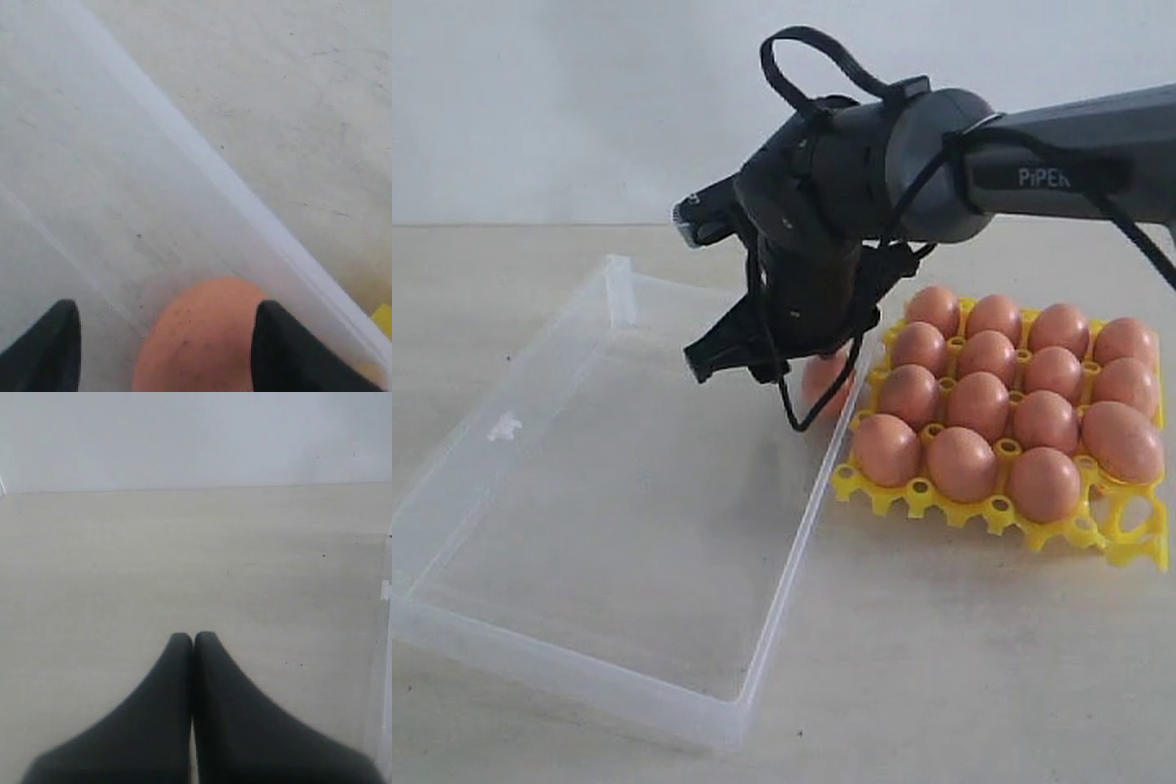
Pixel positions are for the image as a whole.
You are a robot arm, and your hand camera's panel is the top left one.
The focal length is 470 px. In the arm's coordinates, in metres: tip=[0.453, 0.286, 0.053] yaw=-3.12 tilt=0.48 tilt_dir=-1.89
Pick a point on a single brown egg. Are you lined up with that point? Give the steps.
Single brown egg: pixel (193, 381)
Where the gripper would land: (160, 324)
Error right in the picture ≈ 0.008 m
Error up in the picture ≈ -0.013 m
Picture right, in the arm's axes = (cos(yaw), sin(yaw)) = (cos(-3.12), sin(-3.12)) = (-1.000, -0.022)
Picture up, in the arm's axes = (-sin(yaw), cos(yaw)) = (0.022, -1.000)
Move = error right × picture right + error up × picture up = 0.008 × (-1.000, -0.022) + (-0.013) × (0.022, -1.000) = (-0.008, 0.013) m
Goal = tip + move = (0.453, 0.286) + (-0.008, 0.013) = (0.445, 0.299) m
Length of the move = √((-0.008)² + 0.013²) = 0.015 m
Lined up (within 0.02 m)? 0.015 < 0.02, so yes
